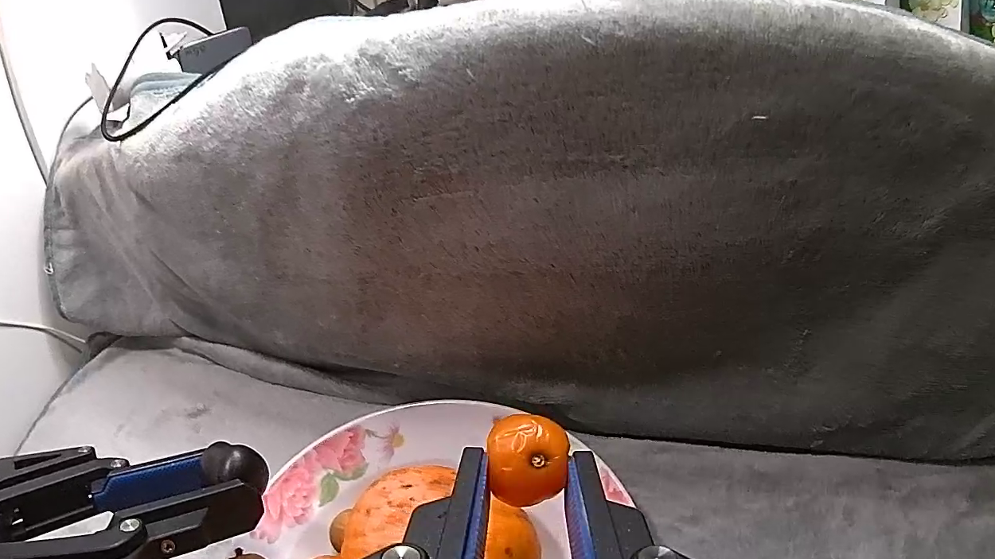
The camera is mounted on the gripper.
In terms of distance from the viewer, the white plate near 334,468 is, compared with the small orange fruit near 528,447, farther.
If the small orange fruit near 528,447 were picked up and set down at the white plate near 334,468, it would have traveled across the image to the left.
